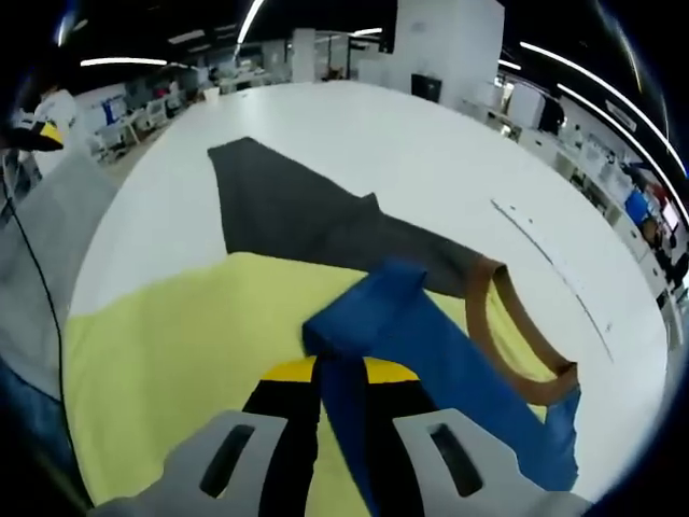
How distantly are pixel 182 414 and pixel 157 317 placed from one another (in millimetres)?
79

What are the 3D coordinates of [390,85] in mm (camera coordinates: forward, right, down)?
(2452, 696, -2430)

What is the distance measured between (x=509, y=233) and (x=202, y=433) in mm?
313

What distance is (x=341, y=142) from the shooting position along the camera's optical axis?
35.3 cm

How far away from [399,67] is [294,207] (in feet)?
10.65

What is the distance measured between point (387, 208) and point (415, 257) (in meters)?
0.07

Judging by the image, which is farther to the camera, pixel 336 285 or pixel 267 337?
pixel 336 285

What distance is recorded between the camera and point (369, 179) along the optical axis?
0.27 metres

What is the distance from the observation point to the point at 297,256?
17.8 centimetres

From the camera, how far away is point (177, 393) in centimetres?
9.8

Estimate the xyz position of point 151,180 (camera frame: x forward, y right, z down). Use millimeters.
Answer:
(290, -344, -144)

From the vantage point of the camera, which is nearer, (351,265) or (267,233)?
(351,265)

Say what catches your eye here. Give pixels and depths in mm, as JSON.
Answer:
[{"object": "blue sleeve", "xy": [376, 312], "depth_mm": 140}]

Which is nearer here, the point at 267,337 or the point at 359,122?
the point at 267,337

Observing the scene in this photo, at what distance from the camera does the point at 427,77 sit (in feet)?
5.59

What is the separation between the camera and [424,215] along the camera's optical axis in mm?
225

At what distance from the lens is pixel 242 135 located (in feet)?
1.30

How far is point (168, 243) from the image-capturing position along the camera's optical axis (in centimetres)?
18.7
